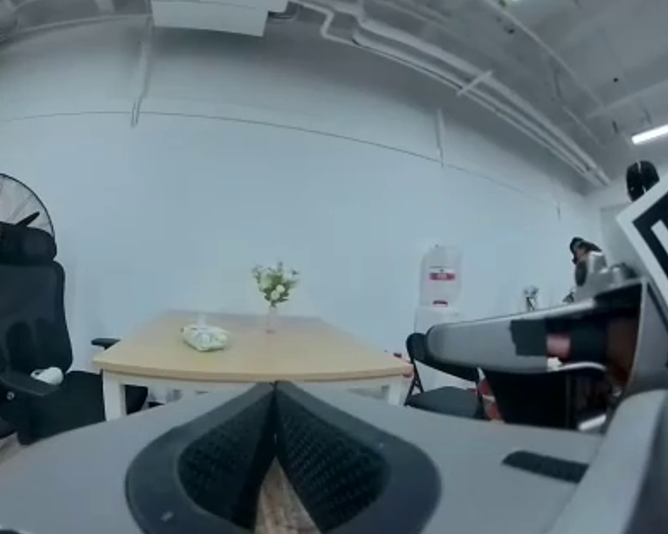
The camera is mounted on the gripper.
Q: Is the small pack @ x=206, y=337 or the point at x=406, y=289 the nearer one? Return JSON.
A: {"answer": "small pack @ x=206, y=337"}
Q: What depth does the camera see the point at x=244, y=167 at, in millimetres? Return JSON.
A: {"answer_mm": 1628}
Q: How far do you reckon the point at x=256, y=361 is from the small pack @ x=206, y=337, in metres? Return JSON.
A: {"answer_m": 0.190}
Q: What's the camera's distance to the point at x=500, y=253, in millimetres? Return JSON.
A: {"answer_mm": 2662}
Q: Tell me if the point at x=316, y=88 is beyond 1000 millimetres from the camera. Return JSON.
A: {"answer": true}
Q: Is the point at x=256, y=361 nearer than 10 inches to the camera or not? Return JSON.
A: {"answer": false}
